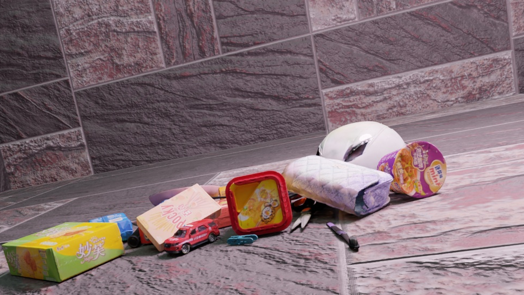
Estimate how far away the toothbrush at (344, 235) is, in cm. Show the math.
Edge pixels: (329, 222), (358, 248)
Real size across the line of sight ≈ 6.5 cm
Size in the image = √((358 − 329)² + (248 − 222)²) = 39 px
Focal length ≈ 490 px
Depth = focal length × real size ÷ size in the image = 490 × 6.5 ÷ 39 = 81.7 cm
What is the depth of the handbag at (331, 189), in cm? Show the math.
Edge pixels: (283, 171), (389, 198)
Real size across the line of sight ≈ 21.8 cm
Size in the image = √((389 − 283)² + (198 − 171)²) = 109 px
Depth = focal length × real size ÷ size in the image = 490 × 21.8 ÷ 109 = 98.0 cm
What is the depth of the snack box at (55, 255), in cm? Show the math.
Edge pixels: (9, 270), (120, 233)
Real size across the line of sight ≈ 23.8 cm
Size in the image = √((120 − 9)² + (270 − 233)²) = 117 px
Depth = focal length × real size ÷ size in the image = 490 × 23.8 ÷ 117 = 99.7 cm
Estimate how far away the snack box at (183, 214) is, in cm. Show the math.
Edge pixels: (146, 235), (210, 195)
Real size across the line of sight ≈ 15.5 cm
Size in the image = √((210 − 146)² + (235 − 195)²) = 75 px
Depth = focal length × real size ÷ size in the image = 490 × 15.5 ÷ 75 = 101.3 cm
